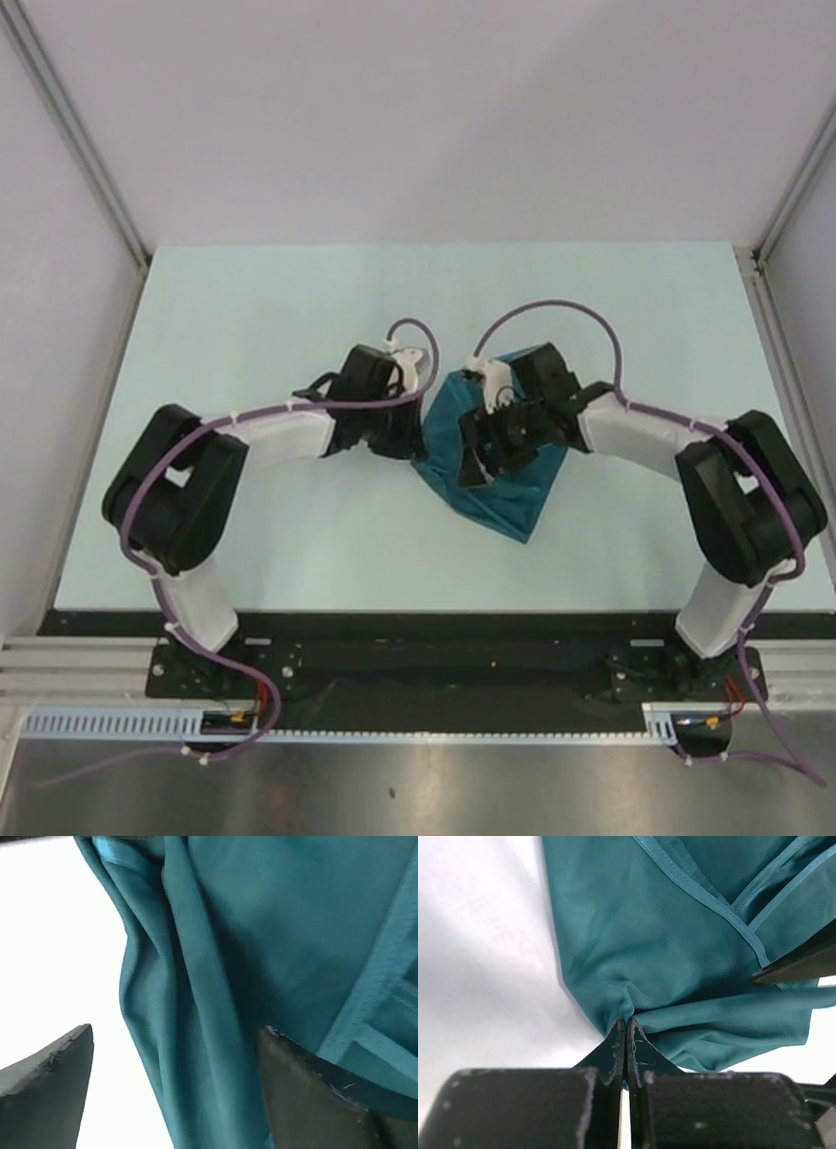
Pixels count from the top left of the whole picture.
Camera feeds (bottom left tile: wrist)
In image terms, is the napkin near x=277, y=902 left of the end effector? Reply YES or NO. NO
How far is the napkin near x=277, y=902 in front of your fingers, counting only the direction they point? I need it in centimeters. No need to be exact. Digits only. 5
